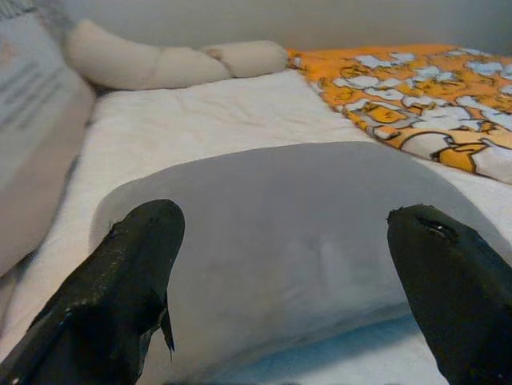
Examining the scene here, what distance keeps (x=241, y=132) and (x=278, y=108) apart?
170 millimetres

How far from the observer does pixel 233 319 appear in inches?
8.79

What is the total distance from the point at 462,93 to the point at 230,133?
25.75 inches

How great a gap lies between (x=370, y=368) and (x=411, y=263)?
26.5 cm

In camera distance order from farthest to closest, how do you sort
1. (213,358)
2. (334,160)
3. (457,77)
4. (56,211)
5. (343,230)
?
(457,77) → (56,211) → (334,160) → (343,230) → (213,358)

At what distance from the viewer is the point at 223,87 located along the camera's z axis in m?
1.004

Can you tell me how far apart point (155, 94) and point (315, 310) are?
873mm

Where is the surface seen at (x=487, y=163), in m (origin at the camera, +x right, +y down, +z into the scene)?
(0.391, -0.053, 0.555)

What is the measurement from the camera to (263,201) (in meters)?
0.287

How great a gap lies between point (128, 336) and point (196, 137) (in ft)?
2.220

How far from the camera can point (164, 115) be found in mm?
818

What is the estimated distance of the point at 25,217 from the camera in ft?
1.377

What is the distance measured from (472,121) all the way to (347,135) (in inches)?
11.11

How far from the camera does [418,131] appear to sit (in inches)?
24.92

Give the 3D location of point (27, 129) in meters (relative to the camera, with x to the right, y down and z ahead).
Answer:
(-0.366, -0.102, 0.510)

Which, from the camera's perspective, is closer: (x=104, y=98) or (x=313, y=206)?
(x=313, y=206)

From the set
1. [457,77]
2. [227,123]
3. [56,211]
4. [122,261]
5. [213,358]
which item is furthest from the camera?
[457,77]

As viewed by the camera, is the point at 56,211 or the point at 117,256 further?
the point at 56,211

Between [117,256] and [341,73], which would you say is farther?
[341,73]

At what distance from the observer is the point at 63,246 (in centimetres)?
43.0

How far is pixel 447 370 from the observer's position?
2.90 inches

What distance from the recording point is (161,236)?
0.083m

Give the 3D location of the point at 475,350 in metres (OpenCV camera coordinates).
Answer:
(0.043, 0.031, 0.065)
